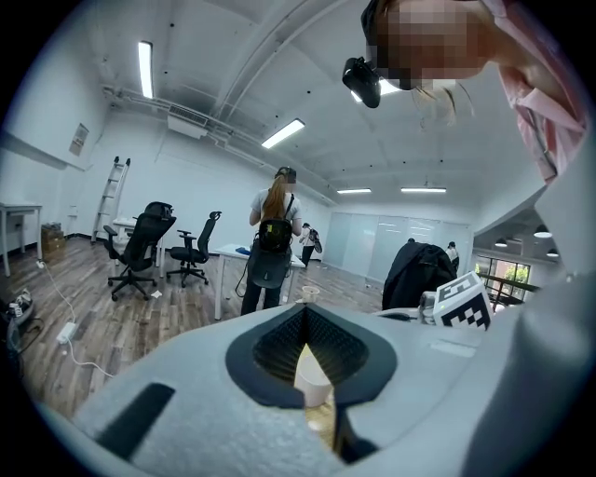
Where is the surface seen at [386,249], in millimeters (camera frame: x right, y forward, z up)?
(2892, 4314, -417)

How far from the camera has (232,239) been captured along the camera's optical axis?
140.57 inches

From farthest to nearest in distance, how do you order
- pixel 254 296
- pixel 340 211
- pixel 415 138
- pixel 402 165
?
pixel 340 211, pixel 402 165, pixel 415 138, pixel 254 296

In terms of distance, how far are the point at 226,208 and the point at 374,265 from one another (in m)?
4.921

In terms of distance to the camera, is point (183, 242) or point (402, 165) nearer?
point (183, 242)

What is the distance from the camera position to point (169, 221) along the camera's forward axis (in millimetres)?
1146

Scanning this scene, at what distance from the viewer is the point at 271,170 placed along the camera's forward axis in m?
3.829

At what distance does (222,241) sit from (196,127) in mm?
2772

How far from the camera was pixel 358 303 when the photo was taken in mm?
2410

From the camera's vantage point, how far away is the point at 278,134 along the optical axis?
222.8 cm

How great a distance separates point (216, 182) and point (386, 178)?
17.323ft

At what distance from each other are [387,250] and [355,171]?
289.4 cm

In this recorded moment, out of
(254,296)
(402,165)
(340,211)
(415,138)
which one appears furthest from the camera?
(340,211)

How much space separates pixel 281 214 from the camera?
1.066 m

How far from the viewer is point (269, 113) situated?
2.509m

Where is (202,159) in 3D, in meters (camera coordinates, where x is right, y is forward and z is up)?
(-2.406, 2.806, 1.905)

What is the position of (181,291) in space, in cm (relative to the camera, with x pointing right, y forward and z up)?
(-153.4, 142.9, -70.1)

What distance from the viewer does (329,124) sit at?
265.6 cm

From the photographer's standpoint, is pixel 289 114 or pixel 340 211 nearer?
pixel 289 114

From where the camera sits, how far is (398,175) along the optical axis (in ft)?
12.674

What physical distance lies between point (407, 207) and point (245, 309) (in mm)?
5307

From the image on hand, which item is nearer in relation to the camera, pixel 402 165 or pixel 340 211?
pixel 402 165

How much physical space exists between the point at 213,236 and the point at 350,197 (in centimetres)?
512.2
